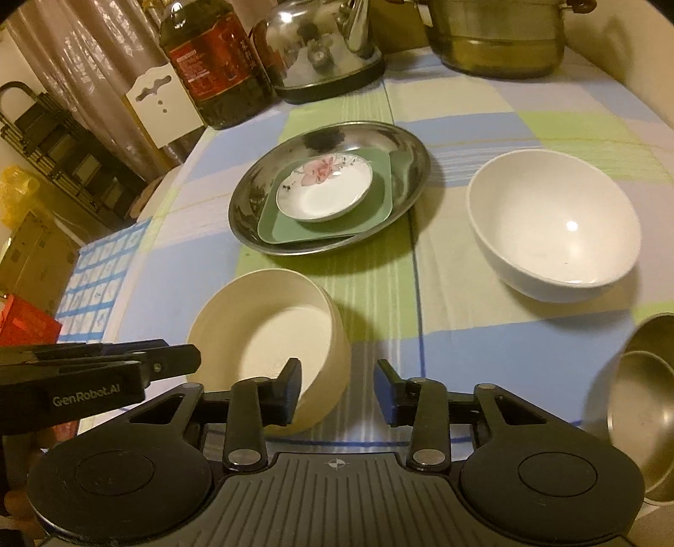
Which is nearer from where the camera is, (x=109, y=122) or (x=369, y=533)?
(x=369, y=533)

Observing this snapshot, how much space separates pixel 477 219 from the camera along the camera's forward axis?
182 mm

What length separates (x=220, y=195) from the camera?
409 millimetres

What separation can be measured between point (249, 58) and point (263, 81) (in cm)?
6.3

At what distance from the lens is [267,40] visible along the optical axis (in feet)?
1.352

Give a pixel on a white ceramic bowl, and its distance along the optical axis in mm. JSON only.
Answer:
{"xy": [552, 222], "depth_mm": 191}

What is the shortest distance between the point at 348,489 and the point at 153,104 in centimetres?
169.0

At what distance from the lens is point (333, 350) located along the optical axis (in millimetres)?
168

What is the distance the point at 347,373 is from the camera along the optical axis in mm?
210

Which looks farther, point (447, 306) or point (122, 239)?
point (122, 239)

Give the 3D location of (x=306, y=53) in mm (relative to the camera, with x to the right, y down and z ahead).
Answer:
(-46, -403, 422)

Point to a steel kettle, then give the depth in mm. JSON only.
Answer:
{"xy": [324, 46], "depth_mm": 407}

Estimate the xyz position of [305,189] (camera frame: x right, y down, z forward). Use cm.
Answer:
(-3.2, -11.4, 33.9)

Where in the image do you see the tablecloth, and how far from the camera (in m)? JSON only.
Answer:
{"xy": [484, 349], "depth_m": 0.194}

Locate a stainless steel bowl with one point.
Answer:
[635, 399]

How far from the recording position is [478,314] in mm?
208

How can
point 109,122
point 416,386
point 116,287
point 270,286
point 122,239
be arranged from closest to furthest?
point 416,386 < point 270,286 < point 116,287 < point 122,239 < point 109,122

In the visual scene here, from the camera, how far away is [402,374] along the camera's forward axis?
0.682 feet

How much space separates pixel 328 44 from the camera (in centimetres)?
40.5

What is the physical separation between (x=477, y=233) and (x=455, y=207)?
10.9 cm

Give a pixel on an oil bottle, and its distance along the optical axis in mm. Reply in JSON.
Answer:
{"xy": [215, 63], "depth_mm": 431}

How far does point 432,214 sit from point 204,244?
261 millimetres
